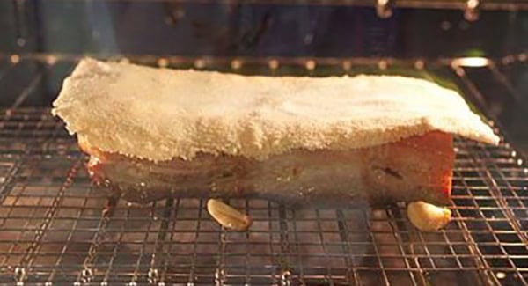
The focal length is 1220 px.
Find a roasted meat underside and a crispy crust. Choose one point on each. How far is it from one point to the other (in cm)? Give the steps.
Roasted meat underside: pixel (289, 174), depth ≈ 66.4 cm
Crispy crust: pixel (250, 112), depth ≈ 67.0 cm
Offset across the image ≈ 4.0 cm
Depth offset = 67.0 − 66.4 = 0.6 cm
Straight-line distance = √(offset across the image² + depth offset²) = √(4.0² + 0.6²) = 4.0 cm
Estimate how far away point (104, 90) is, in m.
0.68
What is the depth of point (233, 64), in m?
0.82
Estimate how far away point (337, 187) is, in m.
0.67
